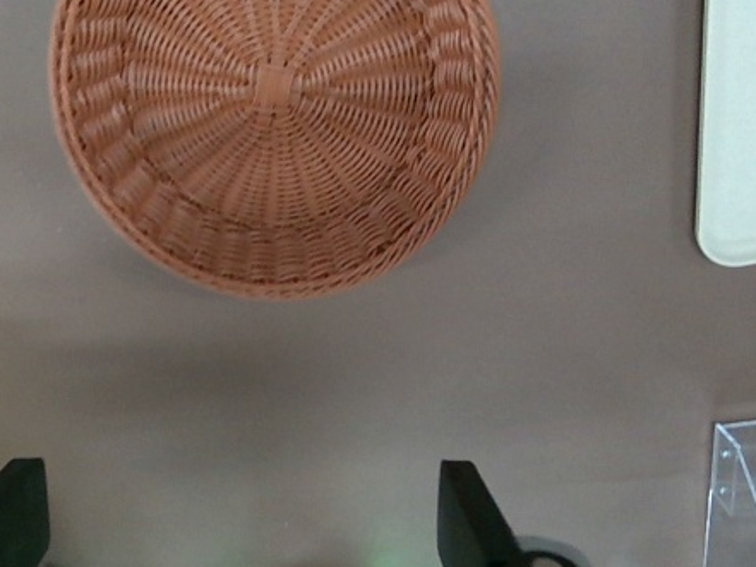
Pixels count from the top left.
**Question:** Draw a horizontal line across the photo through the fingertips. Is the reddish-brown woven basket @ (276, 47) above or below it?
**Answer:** In the photo, the reddish-brown woven basket @ (276, 47) is above the fingertips.

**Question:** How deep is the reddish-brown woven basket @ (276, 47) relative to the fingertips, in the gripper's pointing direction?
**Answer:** 12.7 in more.

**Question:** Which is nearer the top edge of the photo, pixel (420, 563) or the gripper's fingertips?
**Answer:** The gripper's fingertips are closer to the top edge than pixel (420, 563).

